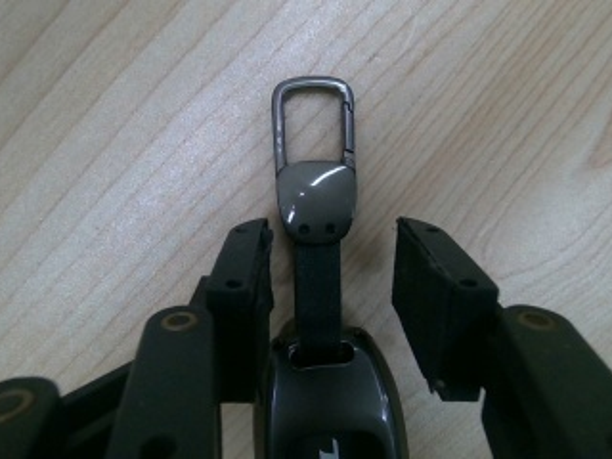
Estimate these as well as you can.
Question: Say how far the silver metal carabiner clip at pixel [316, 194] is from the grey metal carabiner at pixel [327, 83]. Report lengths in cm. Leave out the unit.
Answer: 3.5

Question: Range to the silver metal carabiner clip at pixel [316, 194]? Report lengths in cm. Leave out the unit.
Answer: 8.8

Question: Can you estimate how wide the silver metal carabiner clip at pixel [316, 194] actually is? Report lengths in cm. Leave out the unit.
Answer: 2.0

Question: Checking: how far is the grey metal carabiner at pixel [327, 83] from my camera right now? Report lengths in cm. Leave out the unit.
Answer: 10.5

